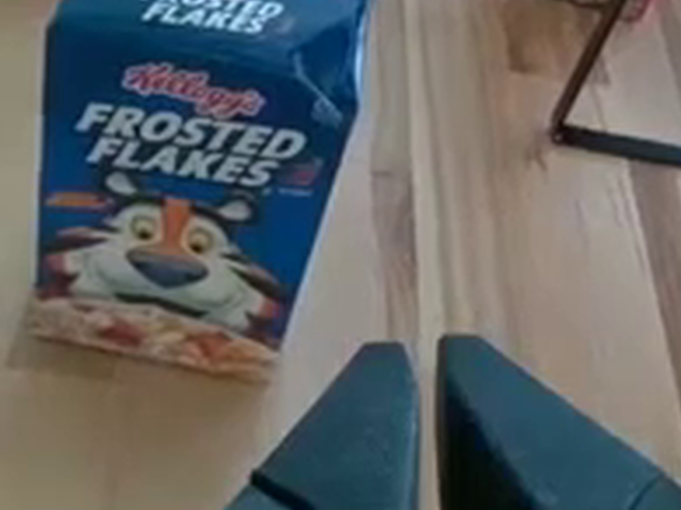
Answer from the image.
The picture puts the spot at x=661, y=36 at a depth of 20 in.
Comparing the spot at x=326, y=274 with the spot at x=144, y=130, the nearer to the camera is the spot at x=144, y=130.
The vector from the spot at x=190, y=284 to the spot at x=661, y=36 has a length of 11 in.
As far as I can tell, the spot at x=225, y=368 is 13 in from the camera.
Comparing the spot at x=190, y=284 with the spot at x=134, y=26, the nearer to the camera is the spot at x=134, y=26.
